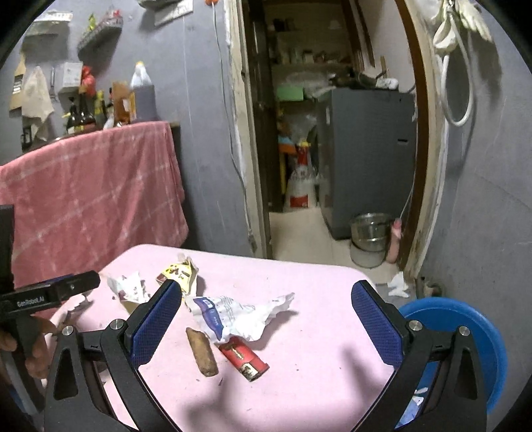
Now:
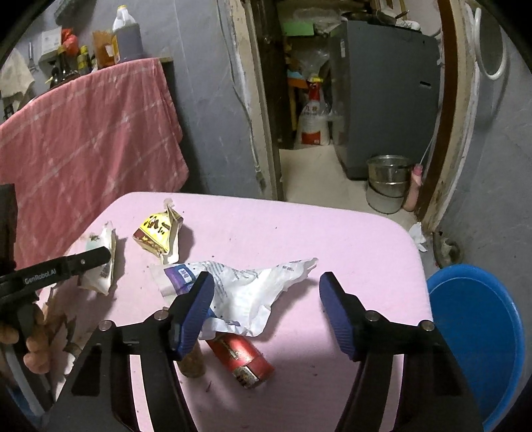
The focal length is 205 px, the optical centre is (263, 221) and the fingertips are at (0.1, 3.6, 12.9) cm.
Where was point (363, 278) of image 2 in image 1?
[333, 308]
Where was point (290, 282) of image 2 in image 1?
[277, 309]
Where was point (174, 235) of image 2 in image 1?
[193, 280]
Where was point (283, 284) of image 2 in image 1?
[272, 310]
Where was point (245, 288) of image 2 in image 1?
[247, 315]
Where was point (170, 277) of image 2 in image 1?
[198, 303]
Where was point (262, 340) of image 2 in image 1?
[259, 349]
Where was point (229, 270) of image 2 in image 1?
[236, 303]
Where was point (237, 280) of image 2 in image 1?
[242, 310]
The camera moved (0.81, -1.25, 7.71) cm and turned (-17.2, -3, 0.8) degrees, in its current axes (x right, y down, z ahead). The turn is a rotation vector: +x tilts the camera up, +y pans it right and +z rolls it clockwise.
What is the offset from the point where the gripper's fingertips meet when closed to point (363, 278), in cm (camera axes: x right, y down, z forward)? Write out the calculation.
Same point in image 1: (333, 308)
Lens distortion: too large to triangulate
Depth ≈ 14.3 cm
Right of the camera ≈ 7.9 cm
Down from the camera ≈ 4.5 cm
From the fingertips = (right, down, depth) - fingertips = (7.9, 4.5, 14.3) - (0.1, 3.6, 12.9) = (7.8, 0.9, 1.4) cm
Between the fingers? no
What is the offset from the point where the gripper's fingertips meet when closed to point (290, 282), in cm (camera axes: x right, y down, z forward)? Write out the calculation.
Same point in image 1: (277, 309)
Lens distortion: too large to triangulate
Depth ≈ 12.0 cm
Right of the camera ≈ 1.6 cm
Down from the camera ≈ 3.8 cm
From the fingertips = (right, down, depth) - fingertips = (1.6, 3.8, 12.0) - (0.1, 3.6, 12.9) = (1.5, 0.2, -0.9) cm
Between the fingers? yes
